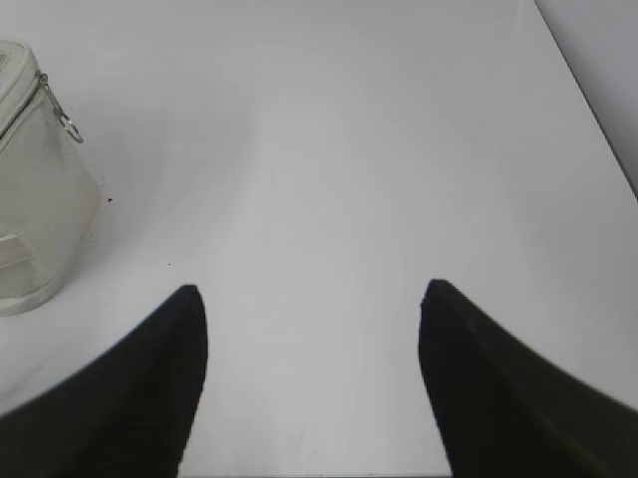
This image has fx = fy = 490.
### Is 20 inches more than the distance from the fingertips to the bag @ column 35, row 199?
Yes.

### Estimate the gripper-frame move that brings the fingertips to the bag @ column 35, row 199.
Left: 6.9 inches, down: 1.7 inches, forward: 7.7 inches.

